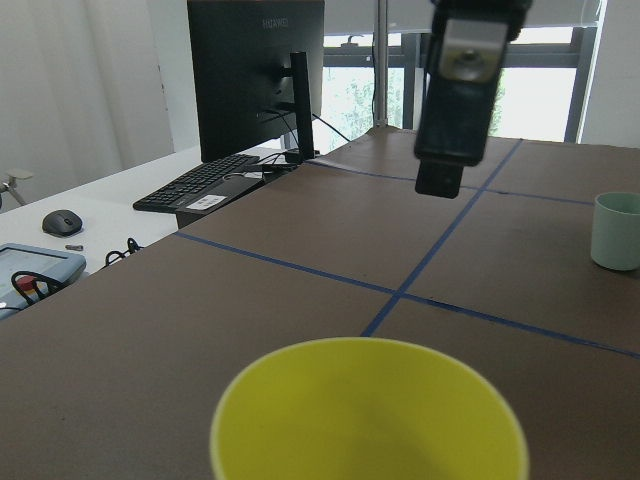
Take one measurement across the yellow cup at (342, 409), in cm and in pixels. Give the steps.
Physical size ≈ 8.6 cm
Edges: (216, 409), (509, 409)
Apparent size = 509 − 216 = 293 px
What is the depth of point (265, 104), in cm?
109.6
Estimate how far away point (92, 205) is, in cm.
115.7
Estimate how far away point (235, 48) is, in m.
0.97
